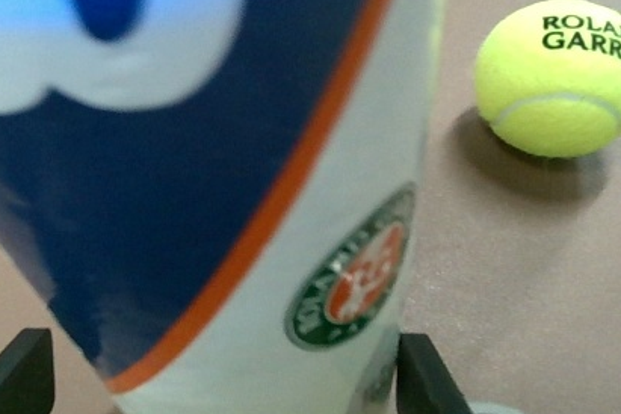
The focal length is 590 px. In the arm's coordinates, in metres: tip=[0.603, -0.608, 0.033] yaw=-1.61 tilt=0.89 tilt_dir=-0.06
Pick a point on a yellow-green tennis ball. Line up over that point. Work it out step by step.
Yellow-green tennis ball: pixel (562, 73)
Where the gripper would land: (230, 412)
Error right in the picture ~ 0.126 m
Error up in the picture ~ 0.102 m
Picture right, in the arm's axes = (cos(yaw), sin(yaw)) = (cos(-1.61), sin(-1.61)) = (-0.039, -0.999)
Picture up, in the arm's axes = (-sin(yaw), cos(yaw)) = (0.999, -0.039)
Move = error right * picture right + error up * picture up = 0.126 * (-0.039, -0.999) + 0.102 * (0.999, -0.039) = (0.097, -0.130) m
New position = tip + move = (0.603, -0.608) + (0.097, -0.130) = (0.700, -0.738) m
Length of the move = sqrt(0.097**2 + (-0.130)**2) = 0.162 m
Lined up to begin with (within 0.02 m)? 0.162 >= 0.02, so no
